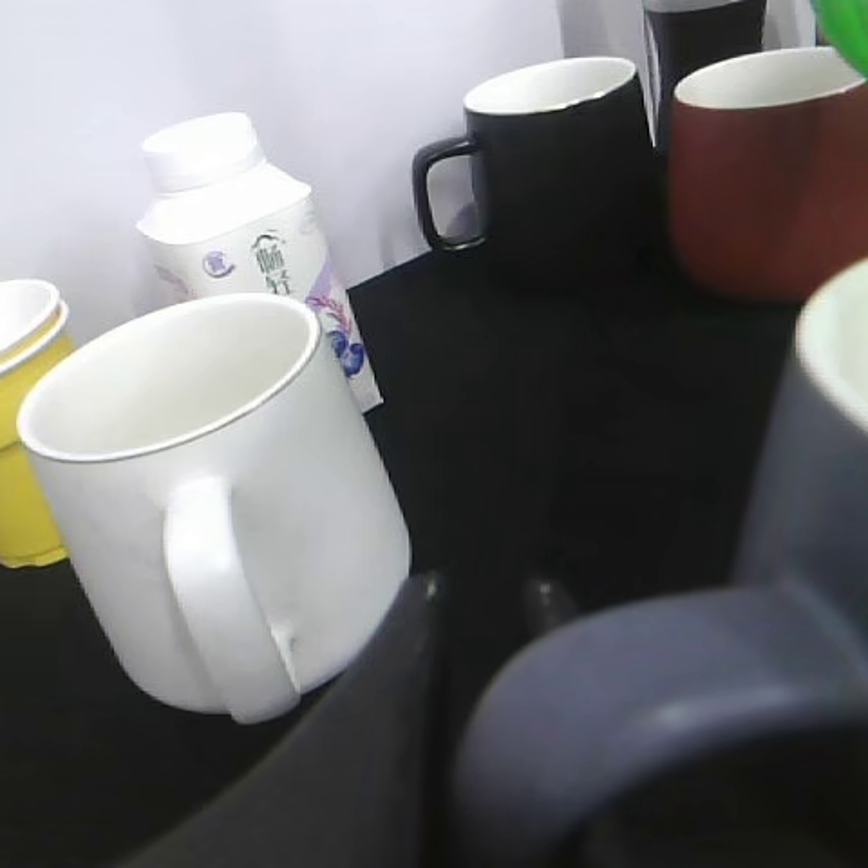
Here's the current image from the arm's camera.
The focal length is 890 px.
### In a Ken Burns effect going from the red-brown mug at pixel <780, 163> to the white mug at pixel <212, 490>, does the view drift left or right?
Left

### Moving the center of a region of interest from the black mug at pixel <563, 152> over to the white mug at pixel <212, 490>, is the horizontal move to the left or right?
Left

### Suppose the black mug at pixel <563, 152> stays put and the red-brown mug at pixel <780, 163> is blown away from it. Would the red-brown mug at pixel <780, 163> drift to the right in the photo?
Yes

### Were the photo printed and hung upside down on a wall, which of the red-brown mug at pixel <780, 163> or the white mug at pixel <212, 490> would be seen nearer the ceiling?
The white mug

### If rows were numbered upward starting from the bottom edge, which of the white mug at pixel <212, 490> or the red-brown mug at pixel <780, 163> would be in a lower-numbered row?
The white mug

